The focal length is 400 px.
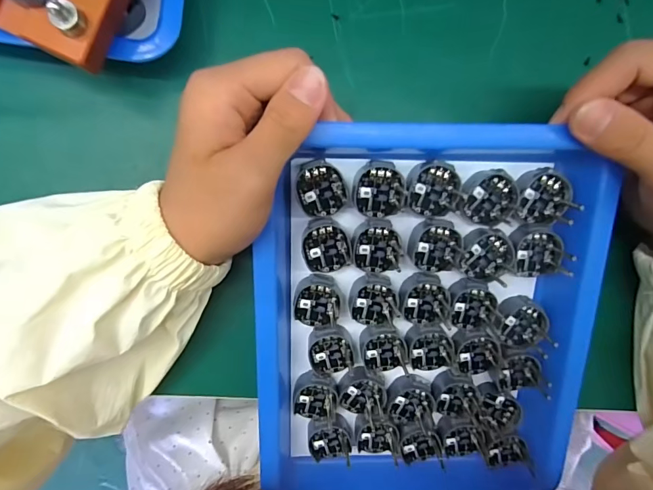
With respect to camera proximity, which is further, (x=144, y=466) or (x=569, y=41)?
(x=144, y=466)

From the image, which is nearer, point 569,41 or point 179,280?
point 179,280

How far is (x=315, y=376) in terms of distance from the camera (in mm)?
230

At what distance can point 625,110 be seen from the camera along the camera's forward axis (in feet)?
0.558

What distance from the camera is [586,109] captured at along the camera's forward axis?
17.1 cm

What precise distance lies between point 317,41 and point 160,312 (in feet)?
0.557

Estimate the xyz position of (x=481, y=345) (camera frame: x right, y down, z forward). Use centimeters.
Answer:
(8.8, 5.7, 23.0)

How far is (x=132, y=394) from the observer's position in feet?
0.722

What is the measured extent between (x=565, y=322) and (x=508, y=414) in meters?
0.068

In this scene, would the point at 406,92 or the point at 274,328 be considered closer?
the point at 274,328

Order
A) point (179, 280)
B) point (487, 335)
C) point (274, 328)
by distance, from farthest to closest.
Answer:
point (487, 335), point (274, 328), point (179, 280)

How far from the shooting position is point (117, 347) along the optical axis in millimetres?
182

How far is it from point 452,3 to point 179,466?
0.421 m

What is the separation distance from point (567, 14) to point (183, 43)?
218 mm

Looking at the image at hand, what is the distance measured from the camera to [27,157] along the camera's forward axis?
23.1 cm

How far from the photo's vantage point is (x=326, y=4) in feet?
0.746

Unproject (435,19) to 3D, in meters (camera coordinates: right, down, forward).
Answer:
(0.063, -0.130, 0.232)

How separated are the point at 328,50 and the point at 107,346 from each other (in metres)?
0.192

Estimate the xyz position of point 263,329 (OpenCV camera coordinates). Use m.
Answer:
(-0.032, 0.043, 0.205)

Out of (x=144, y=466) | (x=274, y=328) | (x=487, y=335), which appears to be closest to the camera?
(x=274, y=328)

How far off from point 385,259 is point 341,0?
0.485 ft

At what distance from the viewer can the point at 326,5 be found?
0.227 m

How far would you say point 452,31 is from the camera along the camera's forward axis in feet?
0.764
